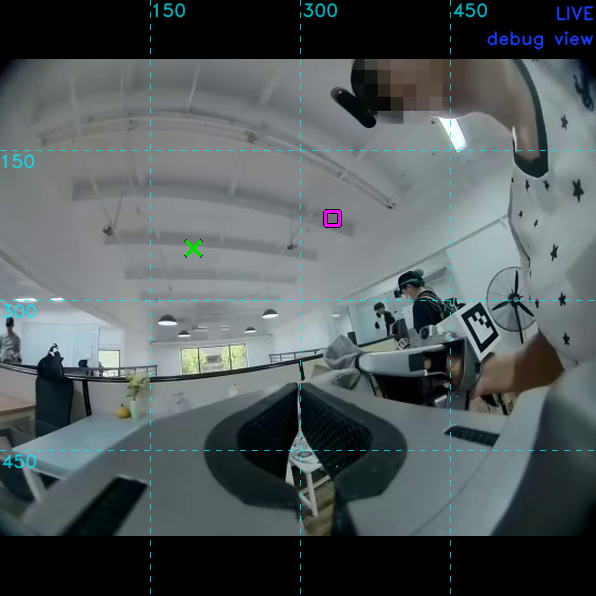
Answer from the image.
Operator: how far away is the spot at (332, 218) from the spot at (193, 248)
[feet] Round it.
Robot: 11
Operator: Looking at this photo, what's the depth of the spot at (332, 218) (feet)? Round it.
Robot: 11
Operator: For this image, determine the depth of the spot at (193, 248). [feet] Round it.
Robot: 11
